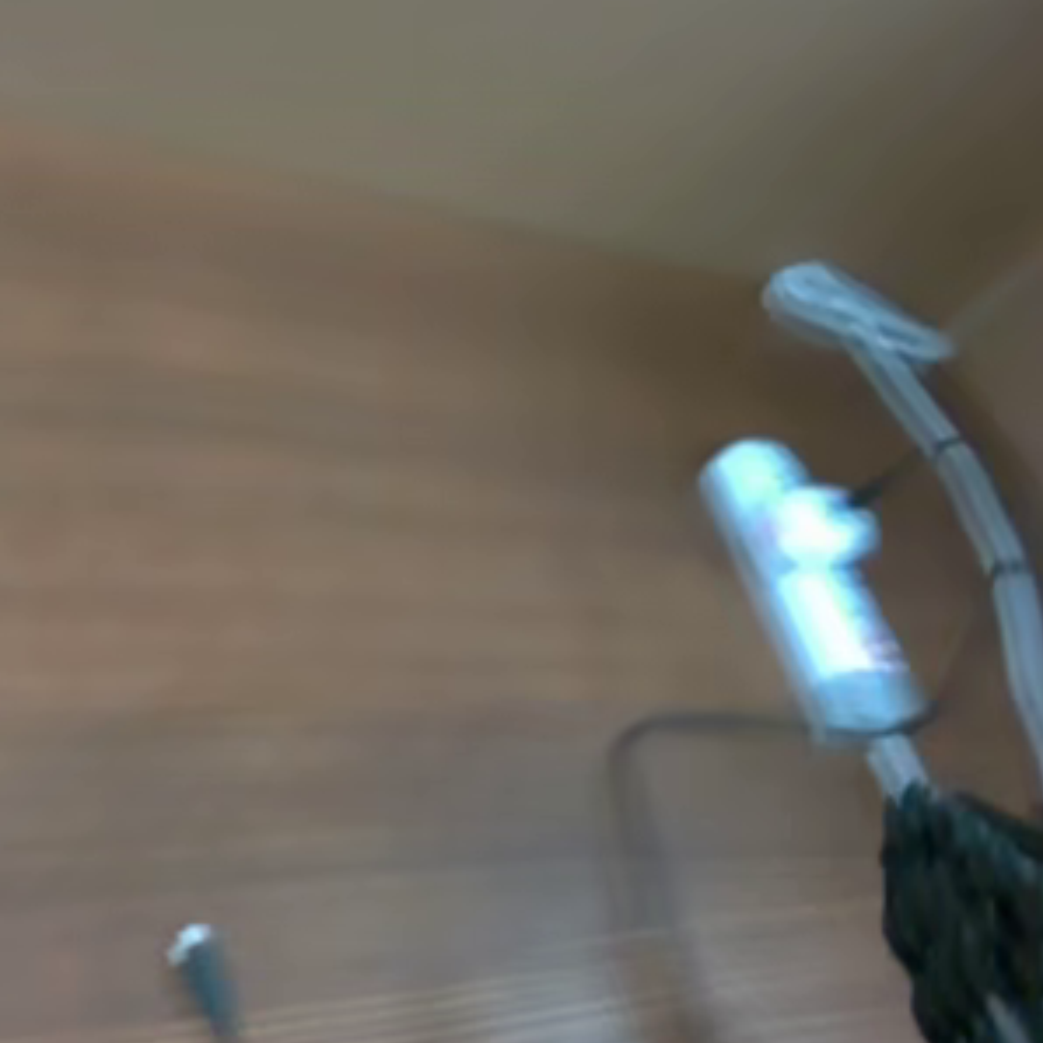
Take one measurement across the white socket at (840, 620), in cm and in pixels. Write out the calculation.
Physical span ≈ 20.4 cm
Endpoints: (757, 443), (893, 731)
Span in the image = √((893 - 757)² + (731 - 443)²) = 318 px
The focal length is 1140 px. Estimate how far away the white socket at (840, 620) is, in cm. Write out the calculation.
Depth = focal length · physical span / span in the image = 1140 · 20.4 / 318 = 73.1 cm
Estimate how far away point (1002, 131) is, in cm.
90.4
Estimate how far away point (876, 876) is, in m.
0.625
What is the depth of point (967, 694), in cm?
76.6
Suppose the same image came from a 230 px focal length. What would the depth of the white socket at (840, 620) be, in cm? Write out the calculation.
Depth = focal length · physical span / span in the image = 230 · 20.4 / 318 = 14.8 cm
